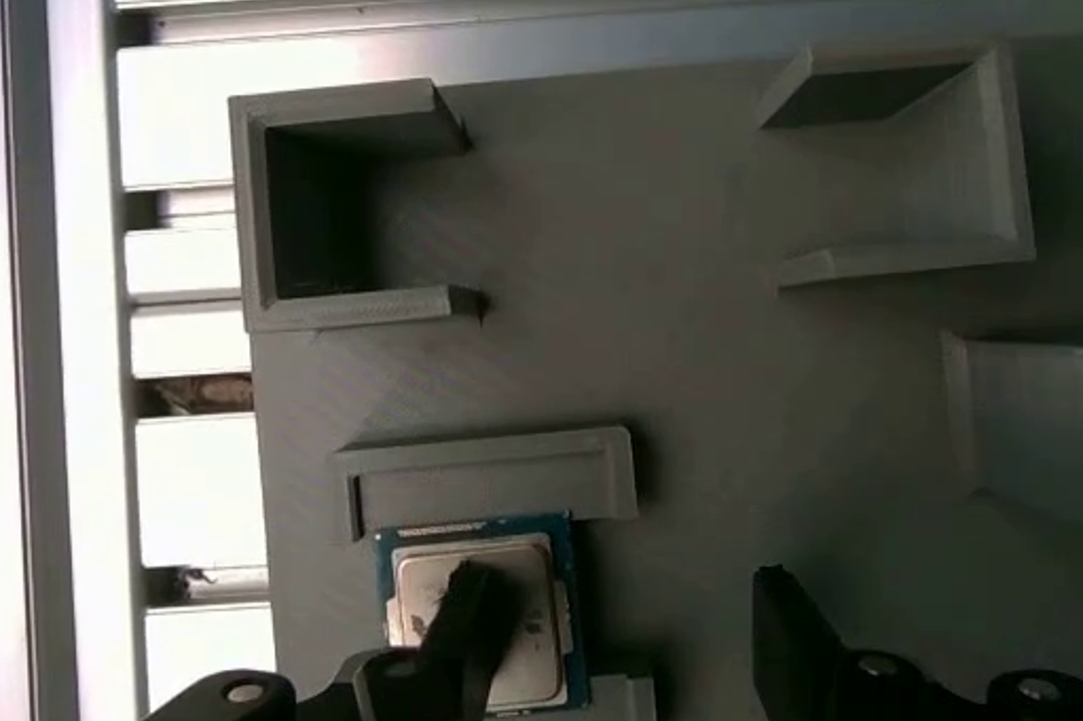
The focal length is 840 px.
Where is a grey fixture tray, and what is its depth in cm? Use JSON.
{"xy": [314, 153], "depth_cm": 15.5}
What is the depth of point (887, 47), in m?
0.135
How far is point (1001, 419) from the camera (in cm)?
15.5
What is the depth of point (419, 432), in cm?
16.9
